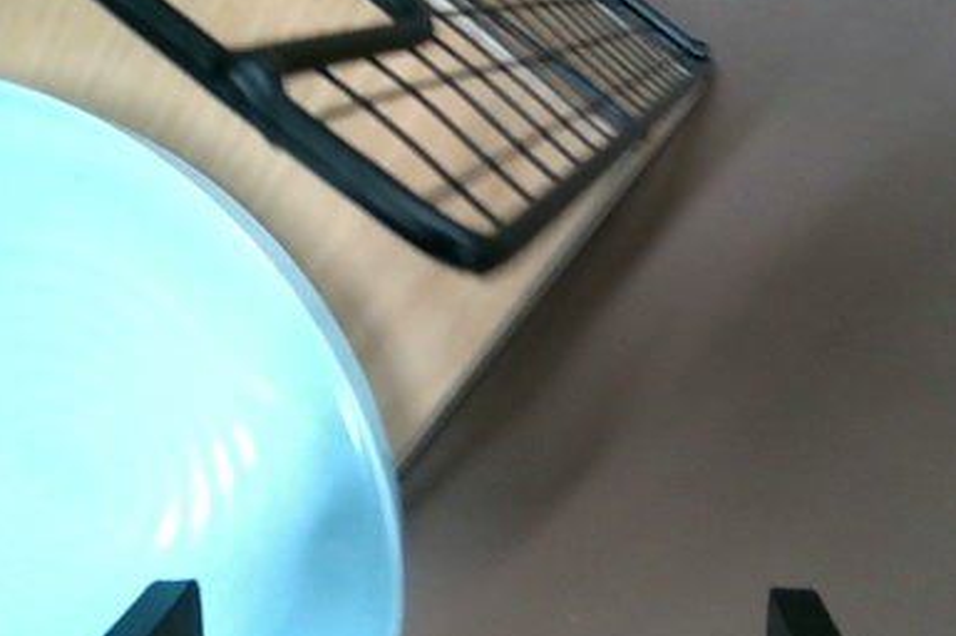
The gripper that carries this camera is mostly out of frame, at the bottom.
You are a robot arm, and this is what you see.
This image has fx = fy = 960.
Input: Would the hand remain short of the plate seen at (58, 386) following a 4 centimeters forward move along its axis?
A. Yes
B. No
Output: A
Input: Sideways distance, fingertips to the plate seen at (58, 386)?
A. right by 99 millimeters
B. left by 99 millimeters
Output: B
